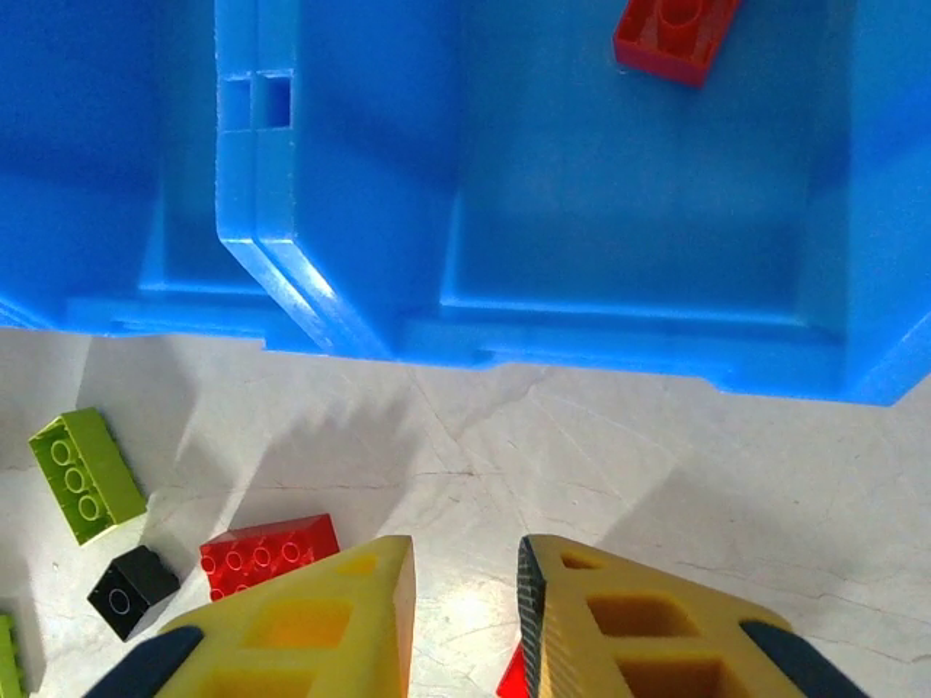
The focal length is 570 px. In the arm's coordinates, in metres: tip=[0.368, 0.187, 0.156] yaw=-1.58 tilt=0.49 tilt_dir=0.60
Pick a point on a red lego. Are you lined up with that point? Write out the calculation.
Red lego: at (672, 32)
Spot straight below the gripper: (569, 417)
Offset right in the image ~ 0.037 m
Offset up in the image ~ 0.132 m
Image right, in the arm's axes = (cos(yaw), sin(yaw)) = (cos(-1.58), sin(-1.58)) = (-0.009, -1.000)
Image up, in the arm's axes = (-sin(yaw), cos(yaw)) = (1.000, -0.009)
Move = offset right * image right + offset up * image up = 0.037 * (-0.009, -1.000) + 0.132 * (1.000, -0.009) = (0.132, -0.038) m
Target = tip + move = (0.368, 0.187) + (0.132, -0.038) = (0.500, 0.149) m
Distance to move = sqrt(0.132**2 + (-0.038)**2) = 0.137 m
Lined up (within 0.02 m)? 0.137 >= 0.02, so no
